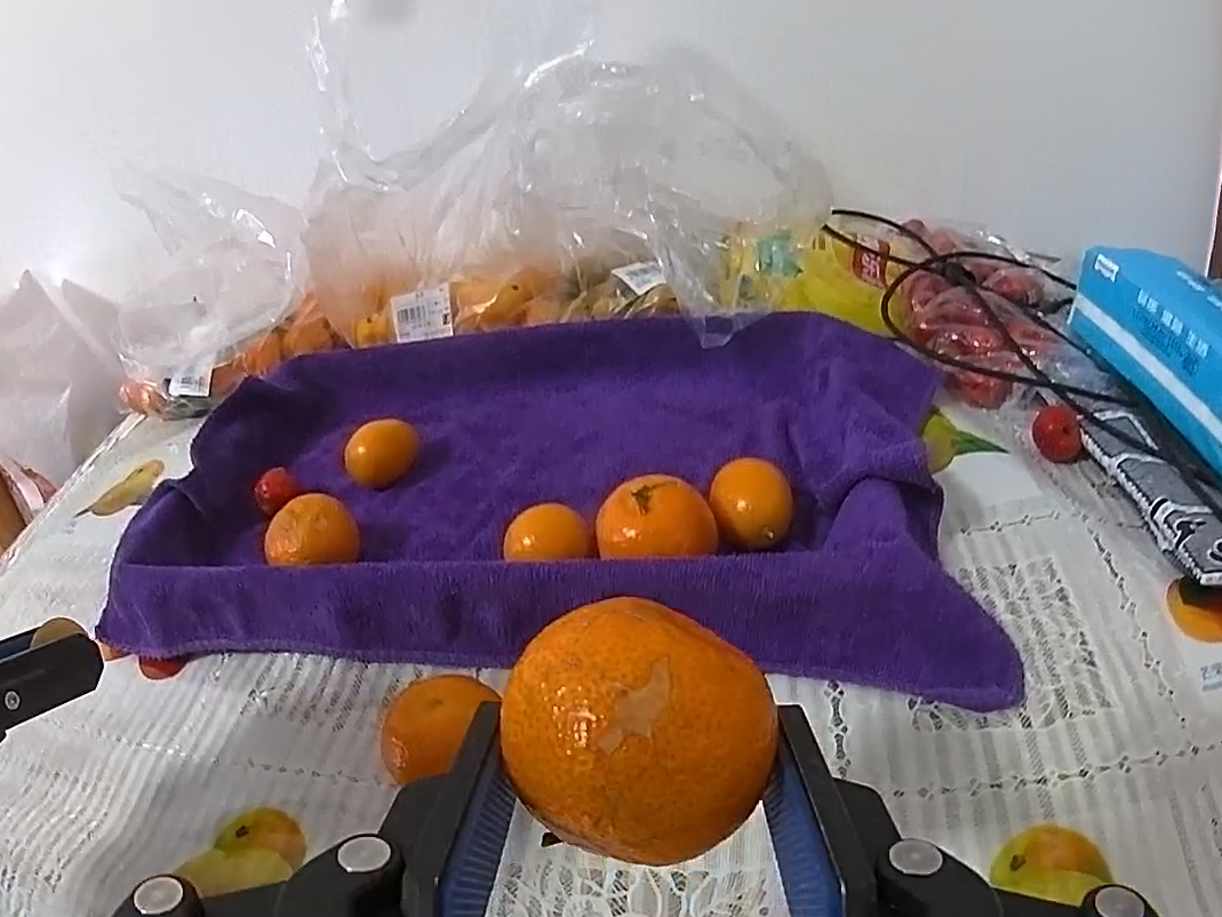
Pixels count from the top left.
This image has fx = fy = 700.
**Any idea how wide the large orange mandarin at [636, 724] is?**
4.3 centimetres.

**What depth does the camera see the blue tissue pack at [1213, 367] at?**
24.5 centimetres.

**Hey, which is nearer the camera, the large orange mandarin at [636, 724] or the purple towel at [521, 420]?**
The large orange mandarin.

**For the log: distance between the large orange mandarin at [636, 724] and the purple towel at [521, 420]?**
29.9 centimetres.

